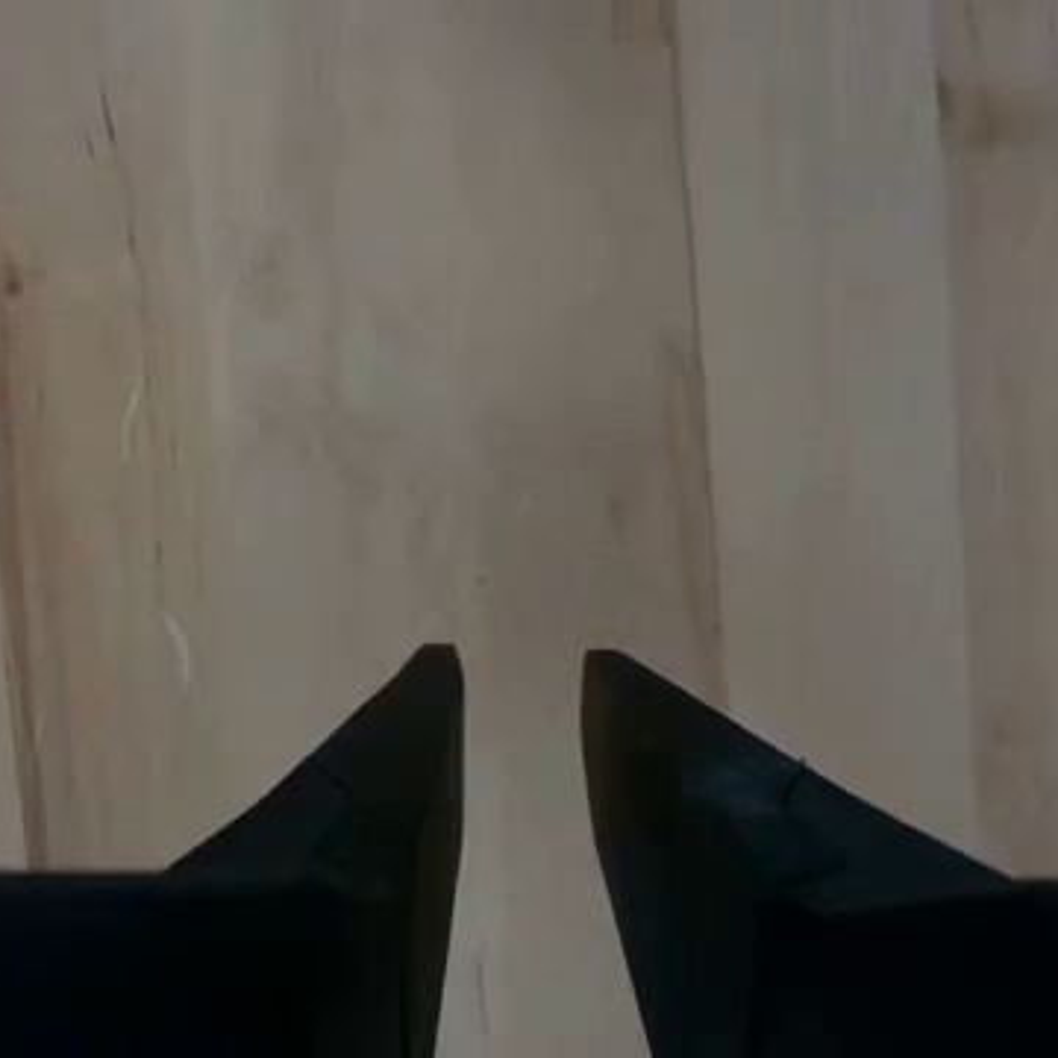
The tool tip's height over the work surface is 3 inches.
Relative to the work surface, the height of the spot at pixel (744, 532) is 0 inches.
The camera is 7 inches above the work surface.
